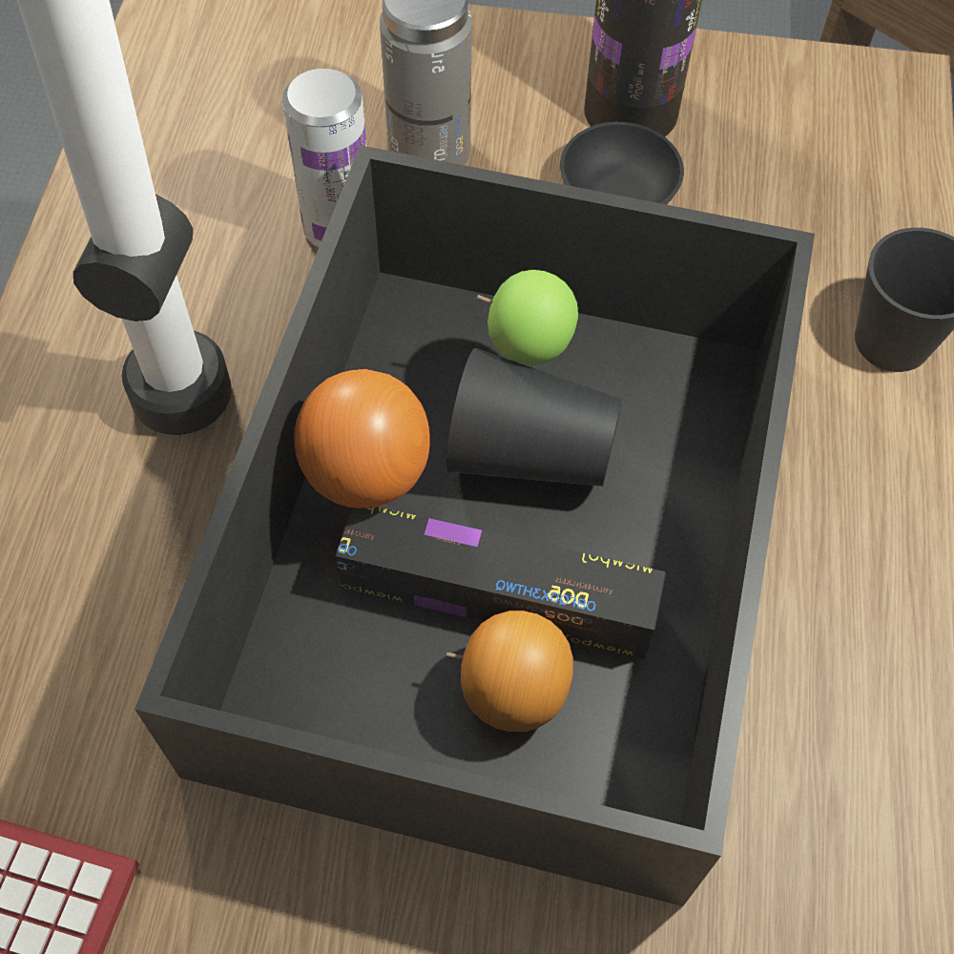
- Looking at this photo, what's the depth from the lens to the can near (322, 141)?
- About 84.3 centimeters.
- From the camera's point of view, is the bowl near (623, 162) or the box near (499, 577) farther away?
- The bowl.
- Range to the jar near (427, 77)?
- About 88.6 centimeters.
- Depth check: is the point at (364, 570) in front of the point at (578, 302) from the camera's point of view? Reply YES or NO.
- YES.
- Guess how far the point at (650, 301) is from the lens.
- About 88.6 centimeters.
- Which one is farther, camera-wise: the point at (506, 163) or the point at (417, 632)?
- The point at (506, 163).
